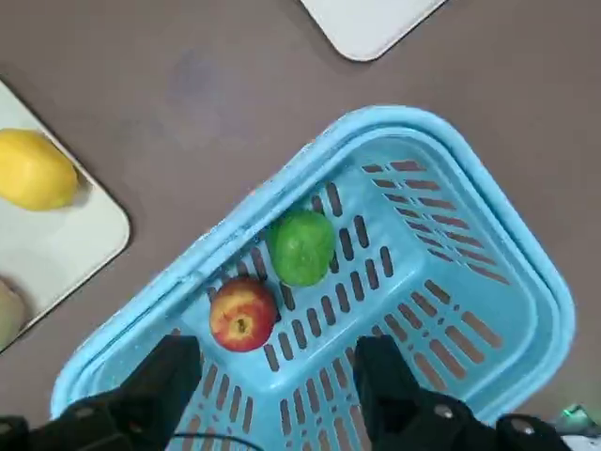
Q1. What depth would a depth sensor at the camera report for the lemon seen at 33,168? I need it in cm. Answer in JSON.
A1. {"result_cm": 31.1}

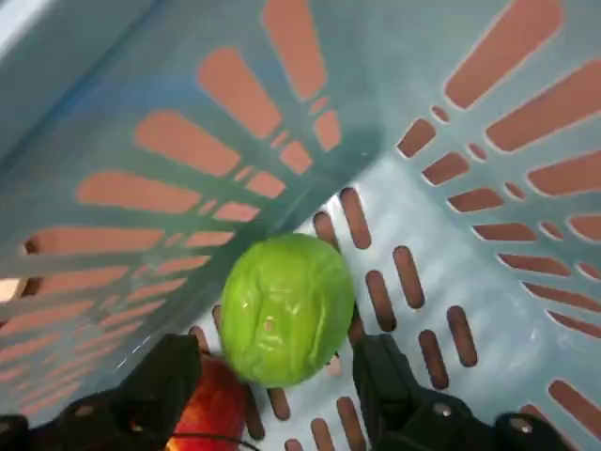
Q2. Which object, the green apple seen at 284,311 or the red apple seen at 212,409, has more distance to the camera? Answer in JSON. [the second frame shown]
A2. {"result": "red apple"}

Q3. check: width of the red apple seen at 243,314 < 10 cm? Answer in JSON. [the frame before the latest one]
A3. {"result": true}

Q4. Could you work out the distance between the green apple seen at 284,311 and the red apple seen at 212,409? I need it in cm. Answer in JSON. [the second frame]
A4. {"result_cm": 7.4}

